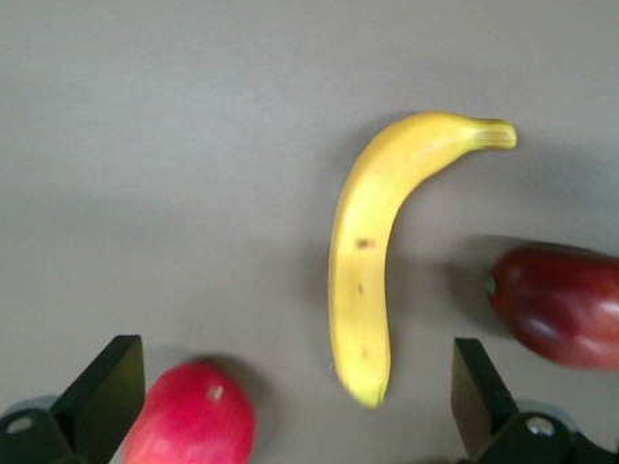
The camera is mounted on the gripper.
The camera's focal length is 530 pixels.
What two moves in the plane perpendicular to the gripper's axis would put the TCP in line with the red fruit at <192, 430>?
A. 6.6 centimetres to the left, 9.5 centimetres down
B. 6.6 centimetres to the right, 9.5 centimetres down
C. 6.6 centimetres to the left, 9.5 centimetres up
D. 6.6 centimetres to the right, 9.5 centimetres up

A

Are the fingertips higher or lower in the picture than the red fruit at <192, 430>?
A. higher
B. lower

A

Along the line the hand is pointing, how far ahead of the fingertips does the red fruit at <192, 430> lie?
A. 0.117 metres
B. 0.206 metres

A

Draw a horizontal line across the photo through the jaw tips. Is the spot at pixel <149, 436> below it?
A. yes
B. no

A

